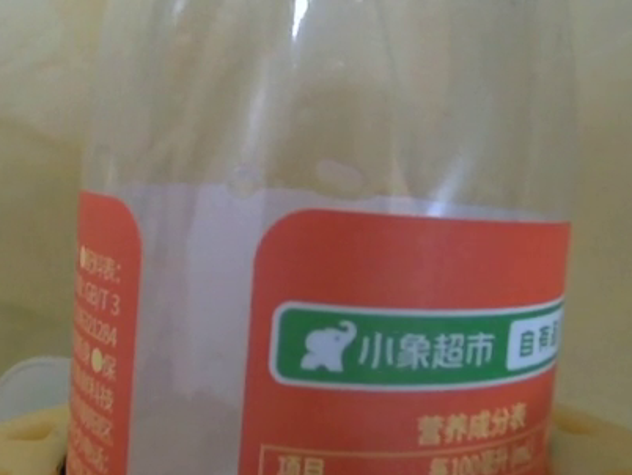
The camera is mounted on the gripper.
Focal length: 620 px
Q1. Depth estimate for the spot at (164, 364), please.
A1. 60 millimetres

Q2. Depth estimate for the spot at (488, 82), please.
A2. 69 millimetres

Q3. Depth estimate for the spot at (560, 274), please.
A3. 71 millimetres

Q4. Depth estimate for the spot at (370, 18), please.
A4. 65 millimetres

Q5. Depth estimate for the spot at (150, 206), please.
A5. 61 millimetres

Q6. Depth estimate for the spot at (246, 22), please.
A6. 64 millimetres

